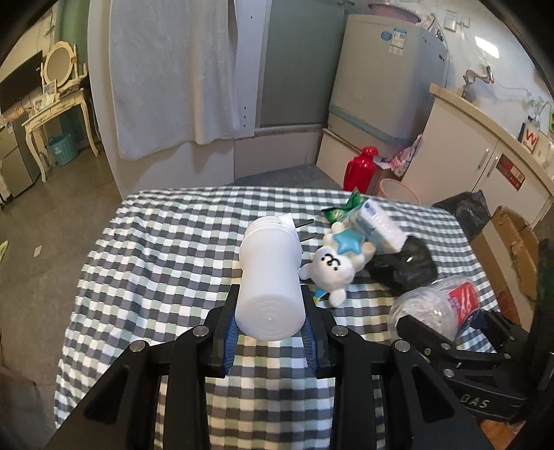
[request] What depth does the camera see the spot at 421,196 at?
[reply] 86.4 cm.
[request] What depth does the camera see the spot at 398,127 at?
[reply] 77.8 cm.
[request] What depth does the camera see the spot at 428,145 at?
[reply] 72.3 cm.
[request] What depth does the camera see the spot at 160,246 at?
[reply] 21.3 cm.
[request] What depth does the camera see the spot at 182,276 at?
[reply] 19.4 cm.
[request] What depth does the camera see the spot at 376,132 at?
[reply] 85.7 cm.
